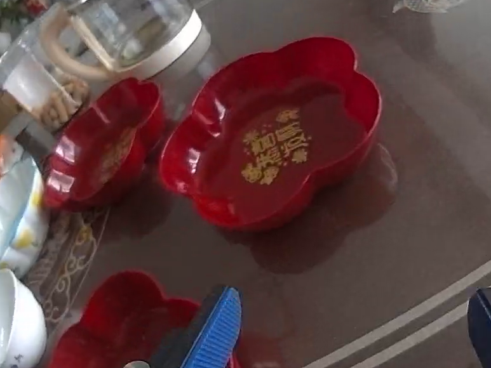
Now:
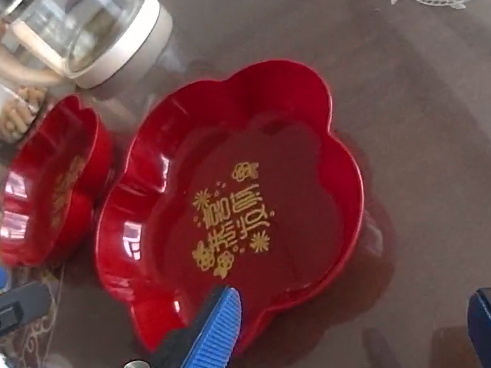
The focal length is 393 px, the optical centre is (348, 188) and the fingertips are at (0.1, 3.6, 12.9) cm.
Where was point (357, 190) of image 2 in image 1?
[376, 108]
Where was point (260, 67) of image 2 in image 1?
[302, 42]
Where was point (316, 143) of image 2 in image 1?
[343, 92]
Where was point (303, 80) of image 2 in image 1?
[335, 48]
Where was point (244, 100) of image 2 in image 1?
[288, 67]
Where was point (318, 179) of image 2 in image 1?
[346, 110]
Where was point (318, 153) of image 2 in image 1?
[344, 97]
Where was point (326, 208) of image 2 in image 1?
[353, 125]
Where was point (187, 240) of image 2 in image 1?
[237, 165]
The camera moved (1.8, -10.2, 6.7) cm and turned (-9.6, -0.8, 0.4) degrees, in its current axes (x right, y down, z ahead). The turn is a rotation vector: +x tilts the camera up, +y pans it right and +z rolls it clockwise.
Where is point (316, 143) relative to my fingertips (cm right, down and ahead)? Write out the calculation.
In image 1: (343, 92)
Lens distortion: small
Corrected for the turn = (343, 92) rotated by (9.6, 0.8, -0.4) degrees = (347, 19)
Shift in y = 19 − 143 = -124 px
Pixels from centre = 19 − 188 = -169 px
Depth = (focal length × move down − pixels from centre × move ahead) / shift = (393 × (-10.2) − (-169) × 6.7) / (-124) = (-4008.6 − (-1132.3)) / (-124) = -2876.3 / (-124) = 23.2 cm
Right of the camera = (x − centre x) × depth / focal length = (316 − 348) × 23.2 / 393 = -1.9 cm
Down from the camera = (y − centre y) × depth / focal length = (143 − 188) × 23.2 / 393 = -2.7 cm
From the fingertips = (right, down, depth) − fingertips = (-1.9, -2.7, 23.2) − (0.1, 3.6, 12.9) = (-2.0, -6.3, 10.3) cm
Is that point where the fingertips would close? no
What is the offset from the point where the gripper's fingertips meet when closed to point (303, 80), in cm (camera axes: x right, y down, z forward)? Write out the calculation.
In image 1: (335, 48)
Lens distortion: small
Corrected for the turn = (335, 48) rotated by (9.6, 0.8, -0.4) degrees = (338, -32)
Shift in y = -32 − 80 = -112 px
Pixels from centre = -32 − 188 = -220 px
Depth = (focal length × move down − pixels from centre × move ahead) / shift = (393 × (-10.2) − (-220) × 6.7) / (-112) = (-4008.6 − (-1474)) / (-112) = -2534.6 / (-112) = 22.6 cm
Right of the camera ≈ -2.7 cm
Down from the camera ≈ -6.5 cm
From the fingertips = (right, down, depth) − fingertips = (-2.7, -6.5, 22.6) − (0.1, 3.6, 12.9) = (-2.8, -10.1, 9.7) cm
Is that point where the fingertips would close? no
